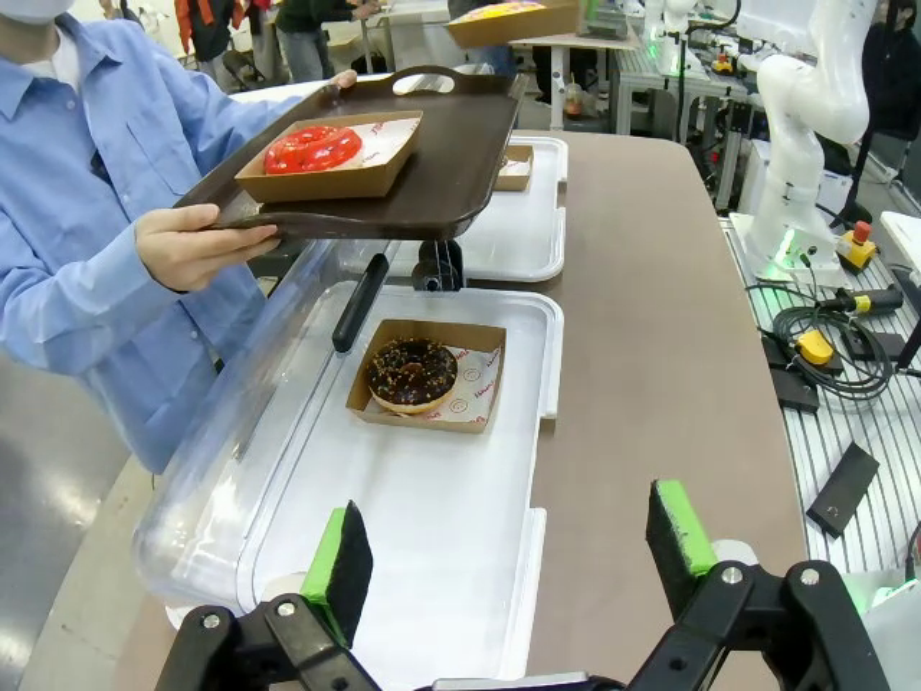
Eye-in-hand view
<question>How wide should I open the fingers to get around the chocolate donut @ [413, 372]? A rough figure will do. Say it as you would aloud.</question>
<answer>ten centimetres</answer>
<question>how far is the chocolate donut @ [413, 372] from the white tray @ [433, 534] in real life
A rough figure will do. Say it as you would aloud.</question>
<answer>eighteen centimetres</answer>
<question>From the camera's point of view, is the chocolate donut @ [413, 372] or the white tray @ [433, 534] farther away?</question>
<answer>the chocolate donut</answer>
